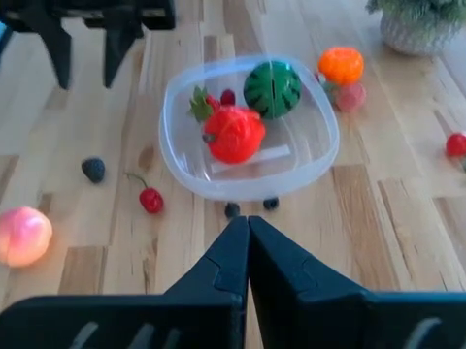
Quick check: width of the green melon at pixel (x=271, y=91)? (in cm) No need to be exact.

approximately 6 cm

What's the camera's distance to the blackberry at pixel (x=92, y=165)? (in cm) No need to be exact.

approximately 33 cm

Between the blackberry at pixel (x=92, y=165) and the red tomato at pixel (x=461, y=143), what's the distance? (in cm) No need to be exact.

approximately 38 cm

